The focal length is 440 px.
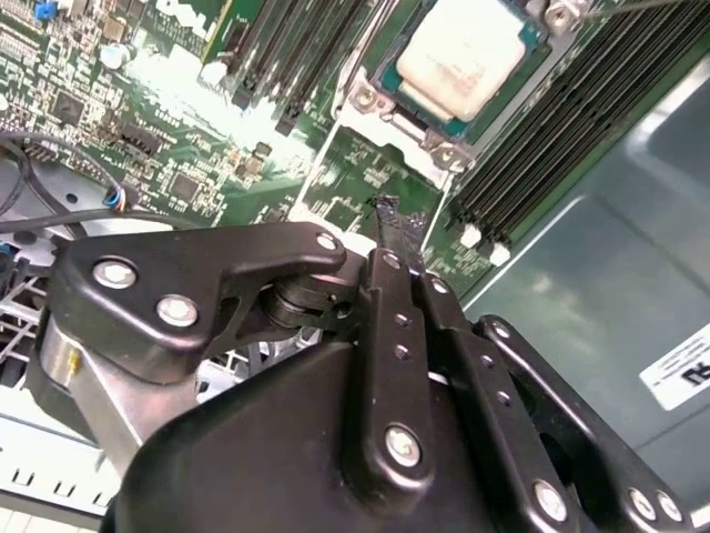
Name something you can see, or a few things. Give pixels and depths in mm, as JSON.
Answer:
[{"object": "small flat square cpu", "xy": [460, 57], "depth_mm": 181}]

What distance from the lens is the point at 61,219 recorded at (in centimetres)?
20.5

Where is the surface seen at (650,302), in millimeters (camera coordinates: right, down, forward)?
(110, 14, 162)

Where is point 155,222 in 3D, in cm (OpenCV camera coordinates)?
(-10.8, -2.3, 24.1)

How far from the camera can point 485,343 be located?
0.338ft

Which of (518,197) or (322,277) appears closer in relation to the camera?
(322,277)

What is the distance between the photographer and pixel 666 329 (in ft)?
0.50

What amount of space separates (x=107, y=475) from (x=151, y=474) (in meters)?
0.20

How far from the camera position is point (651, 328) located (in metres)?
0.16

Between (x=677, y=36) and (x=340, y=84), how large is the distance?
0.14 m

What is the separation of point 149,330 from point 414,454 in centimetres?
4.2

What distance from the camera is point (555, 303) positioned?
20.1 centimetres

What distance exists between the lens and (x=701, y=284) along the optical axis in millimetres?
149

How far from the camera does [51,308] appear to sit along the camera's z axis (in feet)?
0.23

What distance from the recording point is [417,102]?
0.19 meters

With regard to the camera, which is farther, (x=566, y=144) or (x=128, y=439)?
(x=566, y=144)

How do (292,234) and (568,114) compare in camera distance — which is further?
(568,114)

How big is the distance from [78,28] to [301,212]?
0.397 feet
